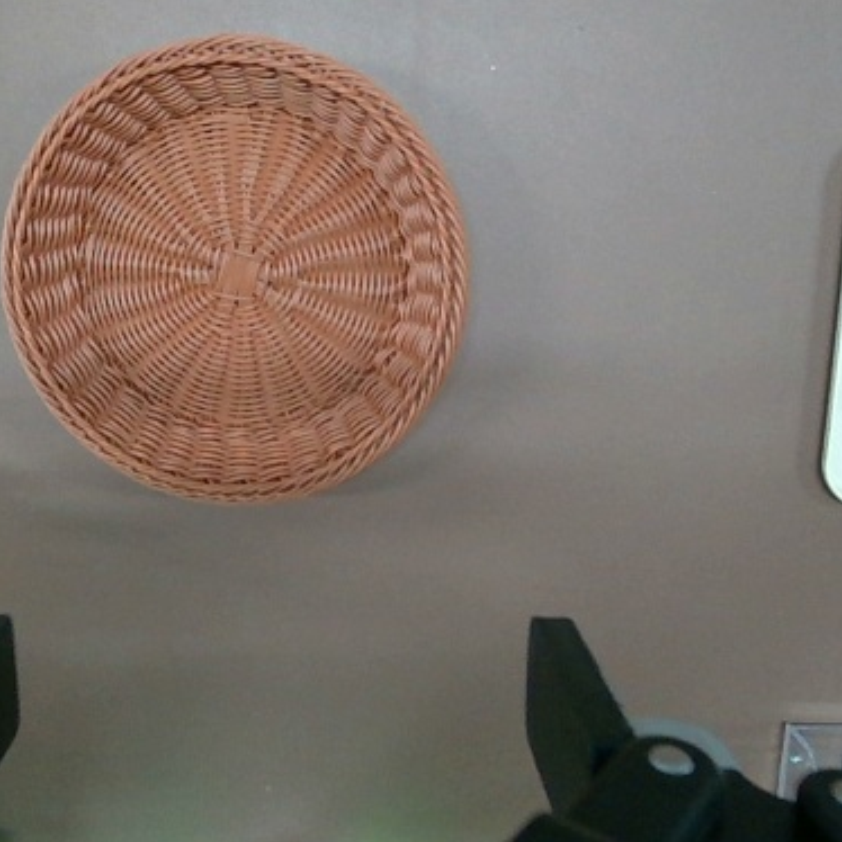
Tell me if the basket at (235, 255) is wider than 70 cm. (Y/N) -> N
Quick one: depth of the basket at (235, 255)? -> about 58.8 cm
